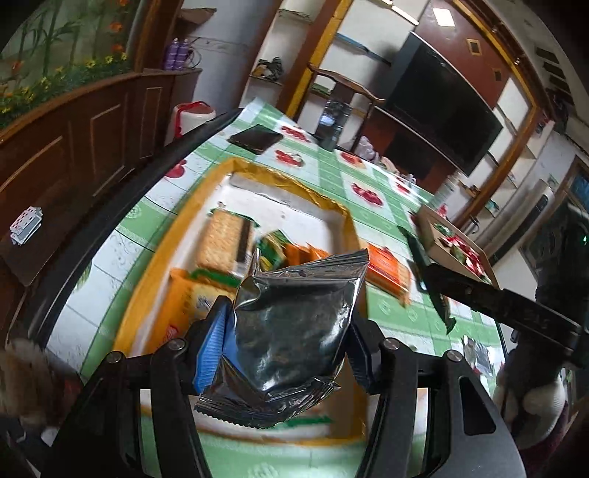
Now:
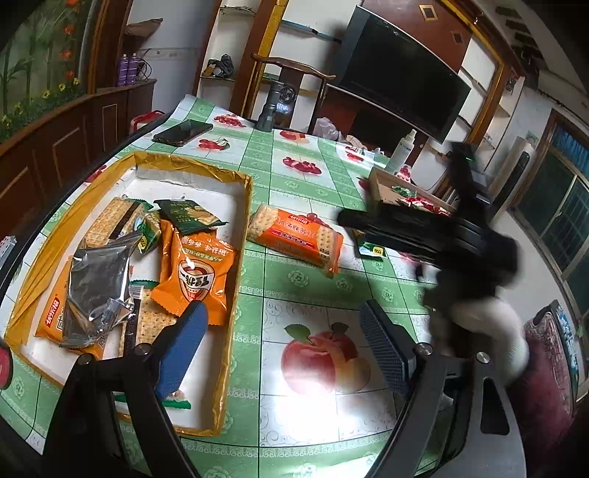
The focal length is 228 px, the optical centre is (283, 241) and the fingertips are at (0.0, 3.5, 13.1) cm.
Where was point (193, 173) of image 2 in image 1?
[293, 193]
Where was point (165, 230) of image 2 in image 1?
[293, 255]
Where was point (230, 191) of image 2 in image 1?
[324, 217]
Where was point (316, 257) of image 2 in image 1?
[396, 290]
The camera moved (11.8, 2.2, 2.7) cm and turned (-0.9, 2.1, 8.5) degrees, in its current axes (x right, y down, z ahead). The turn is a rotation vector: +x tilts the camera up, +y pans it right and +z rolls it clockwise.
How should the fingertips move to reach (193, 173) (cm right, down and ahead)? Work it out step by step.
Match in image 1: (293, 193)
Lens distortion: too large to triangulate
Depth by eye ≈ 29.2 cm
Right of the camera ≈ -12.6 cm
Down from the camera ≈ -9.5 cm
From the fingertips = (right, down, depth) - fingertips = (-12.6, -9.5, 29.2) - (0.0, 3.5, 13.1) = (-12.6, -13.0, 16.1) cm
Would closing now pinch that exact spot? no
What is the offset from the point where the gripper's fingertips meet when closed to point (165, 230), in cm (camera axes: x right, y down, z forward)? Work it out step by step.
Match in image 1: (293, 255)
Lens distortion: too large to triangulate
Depth by eye ≈ 20.0 cm
Right of the camera ≈ -11.4 cm
Down from the camera ≈ -1.1 cm
From the fingertips = (right, down, depth) - fingertips = (-11.4, -1.1, 20.0) - (0.0, 3.5, 13.1) = (-11.4, -4.6, 6.9) cm
Would closing now pinch that exact spot? no
